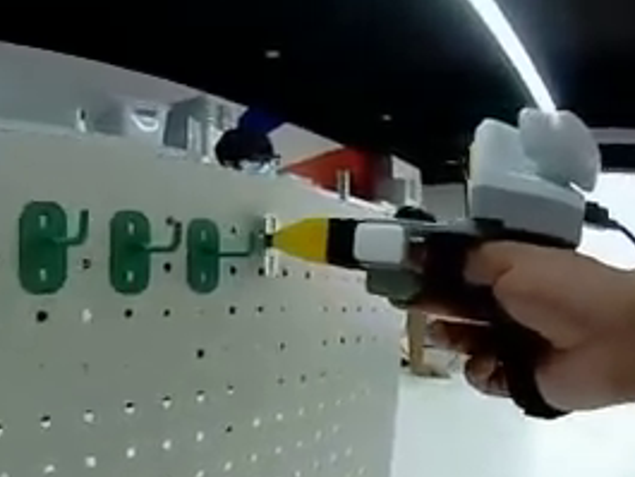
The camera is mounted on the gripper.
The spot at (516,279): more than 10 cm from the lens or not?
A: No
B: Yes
B
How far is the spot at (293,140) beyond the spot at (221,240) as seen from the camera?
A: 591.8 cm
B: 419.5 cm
B
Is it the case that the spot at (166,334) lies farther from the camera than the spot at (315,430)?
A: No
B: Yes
A
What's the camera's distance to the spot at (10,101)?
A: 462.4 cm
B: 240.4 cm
B
